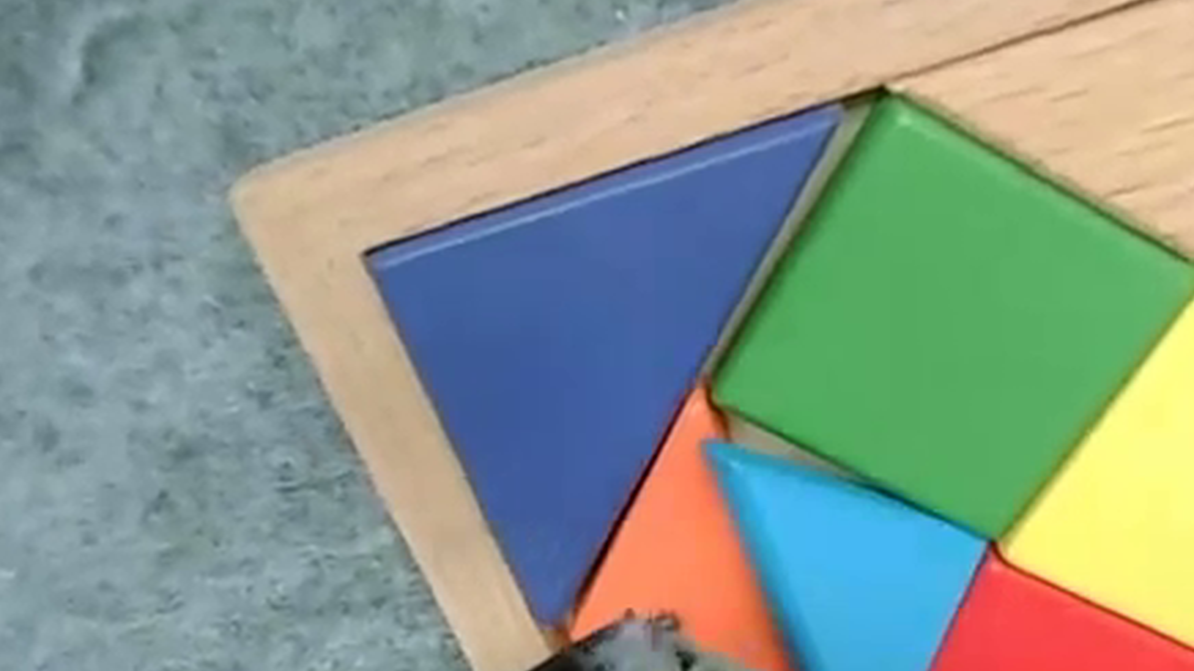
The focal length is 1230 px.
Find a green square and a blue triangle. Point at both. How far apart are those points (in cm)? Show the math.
Green square: pixel (957, 316), depth ~ 12.1 cm
Blue triangle: pixel (576, 343), depth ~ 12.5 cm
Difference in the image plane ~ 3.8 cm
Depth difference = 12.5 - 12.1 = 0.4 cm
Total distance = sqrt(difference in the image plane**2 + depth difference**2) = sqrt(3.8**2 + 0.4**2) = 3.8 cm
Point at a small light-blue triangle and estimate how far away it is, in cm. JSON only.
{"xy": [847, 576], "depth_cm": 13.6}
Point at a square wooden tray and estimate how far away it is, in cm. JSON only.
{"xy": [502, 121], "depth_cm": 11.4}
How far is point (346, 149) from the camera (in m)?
0.12
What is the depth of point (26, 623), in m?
0.16
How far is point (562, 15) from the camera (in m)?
0.12
